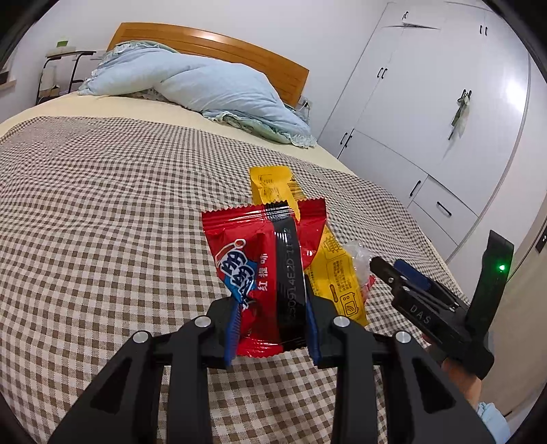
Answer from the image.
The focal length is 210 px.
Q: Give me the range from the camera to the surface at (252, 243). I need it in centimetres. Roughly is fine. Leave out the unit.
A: 11
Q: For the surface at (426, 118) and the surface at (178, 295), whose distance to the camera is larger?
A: surface at (426, 118)
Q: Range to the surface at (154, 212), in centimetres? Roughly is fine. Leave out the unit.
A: 24
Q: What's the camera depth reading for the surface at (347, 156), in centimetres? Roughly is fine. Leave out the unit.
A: 166
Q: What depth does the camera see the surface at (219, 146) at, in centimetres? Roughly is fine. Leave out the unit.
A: 54
